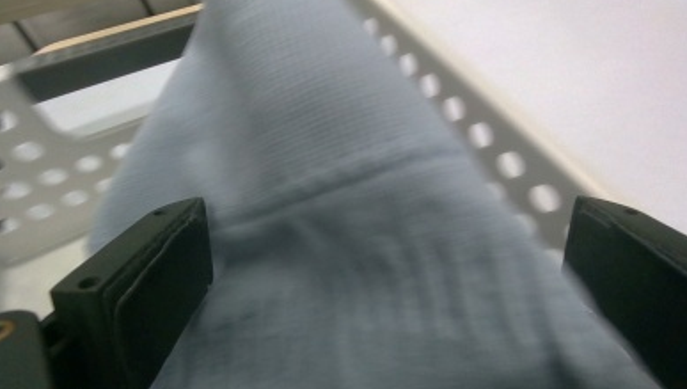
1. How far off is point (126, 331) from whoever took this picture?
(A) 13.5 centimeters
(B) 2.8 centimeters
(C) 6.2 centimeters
(C)
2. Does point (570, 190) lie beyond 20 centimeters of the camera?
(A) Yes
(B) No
(B)
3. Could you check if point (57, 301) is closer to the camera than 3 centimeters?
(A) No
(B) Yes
(A)
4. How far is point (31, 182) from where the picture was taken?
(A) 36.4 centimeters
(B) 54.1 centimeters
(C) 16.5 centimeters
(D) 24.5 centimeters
(C)
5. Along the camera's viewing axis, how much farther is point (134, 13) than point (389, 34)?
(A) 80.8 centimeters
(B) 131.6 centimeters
(B)
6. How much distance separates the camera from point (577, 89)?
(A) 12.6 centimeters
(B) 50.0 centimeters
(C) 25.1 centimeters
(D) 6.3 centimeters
(C)
